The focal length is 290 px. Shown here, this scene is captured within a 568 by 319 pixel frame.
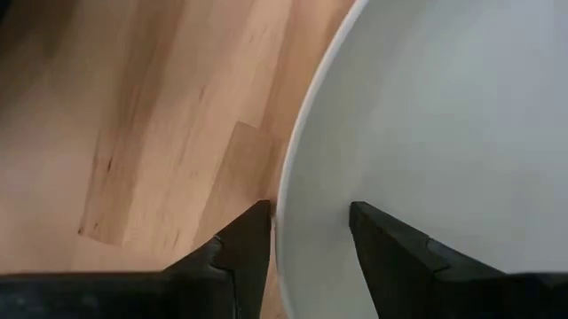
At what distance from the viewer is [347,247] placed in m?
0.114

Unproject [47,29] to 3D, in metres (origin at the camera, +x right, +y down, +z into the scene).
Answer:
(-0.072, -0.040, 0.086)

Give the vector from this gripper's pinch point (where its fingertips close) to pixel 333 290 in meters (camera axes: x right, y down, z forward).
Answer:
(0.009, 0.034, 0.009)

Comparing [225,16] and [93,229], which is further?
[93,229]

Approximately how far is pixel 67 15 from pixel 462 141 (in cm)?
13.4

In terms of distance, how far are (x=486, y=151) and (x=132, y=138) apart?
0.126m

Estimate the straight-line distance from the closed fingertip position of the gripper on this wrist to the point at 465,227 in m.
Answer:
0.061

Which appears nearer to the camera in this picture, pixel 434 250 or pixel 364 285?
pixel 434 250

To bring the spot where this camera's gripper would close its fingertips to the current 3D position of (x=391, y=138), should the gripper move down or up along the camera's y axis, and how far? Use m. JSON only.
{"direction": "up", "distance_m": 0.027}

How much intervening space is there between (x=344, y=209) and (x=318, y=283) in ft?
0.110

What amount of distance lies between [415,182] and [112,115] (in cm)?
11.0

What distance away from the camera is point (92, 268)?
0.392 feet

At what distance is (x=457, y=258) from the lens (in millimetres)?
63

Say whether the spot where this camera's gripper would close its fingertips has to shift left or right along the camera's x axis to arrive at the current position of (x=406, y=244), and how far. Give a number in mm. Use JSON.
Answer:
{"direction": "right", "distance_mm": 20}

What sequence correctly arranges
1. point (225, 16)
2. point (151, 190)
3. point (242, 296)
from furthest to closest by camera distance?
point (151, 190)
point (225, 16)
point (242, 296)

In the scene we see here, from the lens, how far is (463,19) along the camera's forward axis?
0.087 m

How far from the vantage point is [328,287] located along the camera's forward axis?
118 mm

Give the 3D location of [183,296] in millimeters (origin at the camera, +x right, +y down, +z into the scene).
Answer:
(-13, 17, 35)

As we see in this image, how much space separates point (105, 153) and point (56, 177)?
2.2 centimetres

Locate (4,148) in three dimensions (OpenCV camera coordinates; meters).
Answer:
(-0.098, -0.005, 0.100)

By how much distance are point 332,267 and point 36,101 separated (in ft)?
0.395

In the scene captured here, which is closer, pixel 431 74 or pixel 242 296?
pixel 242 296

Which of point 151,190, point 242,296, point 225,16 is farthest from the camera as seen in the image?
point 151,190

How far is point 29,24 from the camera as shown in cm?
8.5

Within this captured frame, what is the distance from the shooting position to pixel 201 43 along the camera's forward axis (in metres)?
0.088

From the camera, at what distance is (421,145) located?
10.3cm

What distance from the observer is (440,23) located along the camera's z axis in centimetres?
8.7
